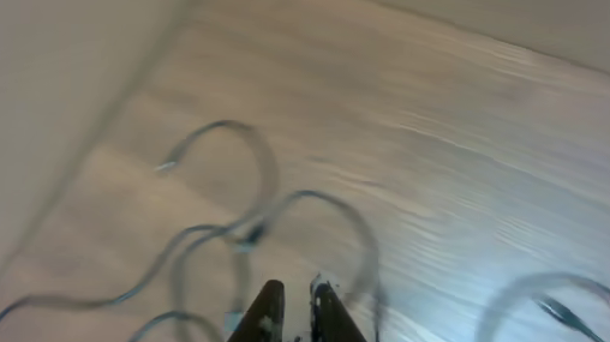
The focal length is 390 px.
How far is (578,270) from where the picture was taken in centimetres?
41.7

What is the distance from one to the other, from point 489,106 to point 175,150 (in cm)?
42.2

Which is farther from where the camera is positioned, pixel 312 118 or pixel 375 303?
pixel 312 118

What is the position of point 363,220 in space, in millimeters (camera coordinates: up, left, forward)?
(-59, -70, 471)

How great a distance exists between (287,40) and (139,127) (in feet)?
0.831

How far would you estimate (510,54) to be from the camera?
0.514m

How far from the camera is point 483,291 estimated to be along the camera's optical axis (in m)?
0.425

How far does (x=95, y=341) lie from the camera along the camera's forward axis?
47.1 centimetres

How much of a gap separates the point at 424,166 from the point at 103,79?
1.423ft

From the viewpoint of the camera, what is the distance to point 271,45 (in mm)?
580

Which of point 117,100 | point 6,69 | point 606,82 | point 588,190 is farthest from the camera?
point 117,100

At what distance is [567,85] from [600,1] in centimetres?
10.9

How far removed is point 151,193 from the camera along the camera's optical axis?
52.7cm

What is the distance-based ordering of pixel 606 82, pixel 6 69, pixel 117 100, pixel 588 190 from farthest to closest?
pixel 117 100
pixel 606 82
pixel 588 190
pixel 6 69

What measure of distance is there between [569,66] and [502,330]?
13.39 inches

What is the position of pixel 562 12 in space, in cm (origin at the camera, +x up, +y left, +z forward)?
(18.2, -29.5, 44.1)

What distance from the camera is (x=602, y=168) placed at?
0.448 metres

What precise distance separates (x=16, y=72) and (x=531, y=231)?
0.588 metres

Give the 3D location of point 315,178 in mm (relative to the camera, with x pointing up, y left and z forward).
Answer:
(-9, -13, 499)

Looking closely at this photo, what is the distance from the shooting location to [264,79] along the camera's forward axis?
22.10 inches

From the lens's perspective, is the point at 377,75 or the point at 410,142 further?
the point at 377,75

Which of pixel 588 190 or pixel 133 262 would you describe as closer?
pixel 588 190

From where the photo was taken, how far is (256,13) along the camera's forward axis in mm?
606
